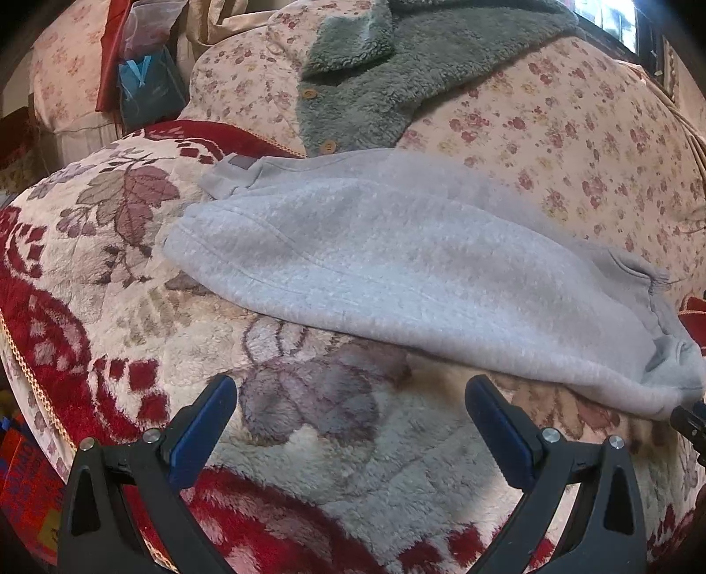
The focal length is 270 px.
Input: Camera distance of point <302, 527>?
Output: Around 98 mm.
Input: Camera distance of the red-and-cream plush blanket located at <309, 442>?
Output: Around 134 mm.
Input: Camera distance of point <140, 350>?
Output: Around 168 mm.
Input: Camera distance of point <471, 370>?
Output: Around 182 mm.
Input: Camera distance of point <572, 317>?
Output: Around 194 mm.
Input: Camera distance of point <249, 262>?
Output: Around 224 mm.
